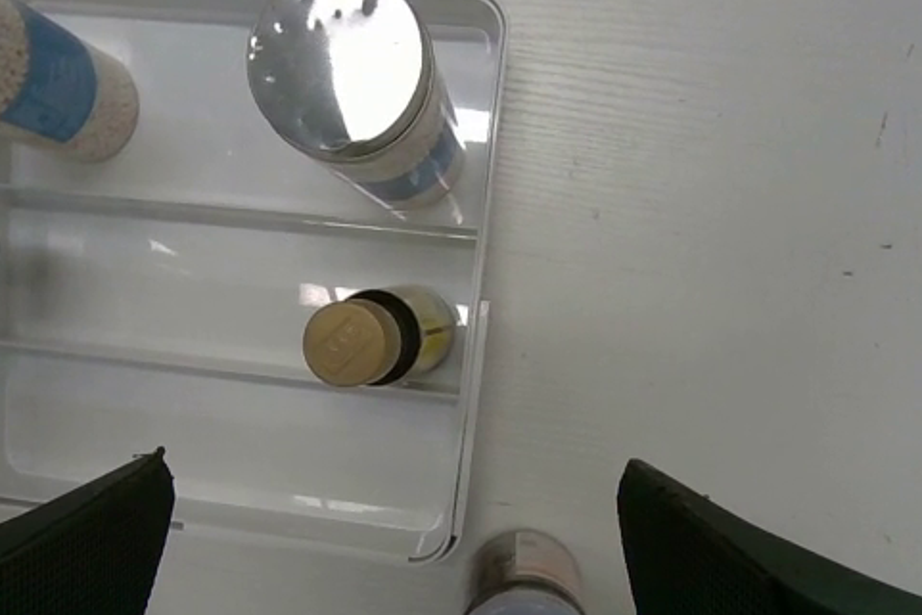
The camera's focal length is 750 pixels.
- Fingertips to the silver cap at (340, 48): how far? Tell me briefly.
- Close to 14.9 centimetres.
- How far to the side of the end effector does the tray at (161, 278) lie? Tell me briefly.
- Roughly 13.7 centimetres to the left for the tray at (161, 278).
- How far in front of the tool tip does the tray at (161, 278) sit along the approach axis, ignoring sideways offset? Tell me briefly.
- Still 22.0 centimetres.
